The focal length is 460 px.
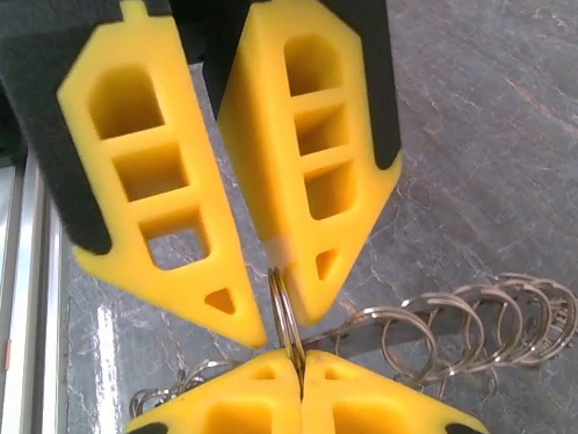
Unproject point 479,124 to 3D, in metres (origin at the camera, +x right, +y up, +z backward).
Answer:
(0.160, 0.078, -0.373)

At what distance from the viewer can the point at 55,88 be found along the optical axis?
68 mm

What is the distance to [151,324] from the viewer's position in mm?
290

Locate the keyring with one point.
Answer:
[286,310]

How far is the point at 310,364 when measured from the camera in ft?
0.273

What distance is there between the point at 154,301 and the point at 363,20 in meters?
0.064

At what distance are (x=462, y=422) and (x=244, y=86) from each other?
7.2cm

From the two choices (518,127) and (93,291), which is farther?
(518,127)

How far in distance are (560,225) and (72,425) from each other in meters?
0.339

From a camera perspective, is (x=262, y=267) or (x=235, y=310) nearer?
(x=235, y=310)

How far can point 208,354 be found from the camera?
10.95 inches

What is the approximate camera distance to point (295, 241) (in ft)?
0.288

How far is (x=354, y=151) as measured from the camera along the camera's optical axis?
88 mm

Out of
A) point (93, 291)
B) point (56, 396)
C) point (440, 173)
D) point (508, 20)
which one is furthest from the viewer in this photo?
point (508, 20)

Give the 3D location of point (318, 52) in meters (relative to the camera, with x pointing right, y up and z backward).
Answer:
(0.006, 0.031, -0.085)

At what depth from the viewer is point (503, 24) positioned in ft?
1.468

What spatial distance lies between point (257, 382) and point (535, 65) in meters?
0.443

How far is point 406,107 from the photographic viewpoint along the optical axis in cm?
38.7
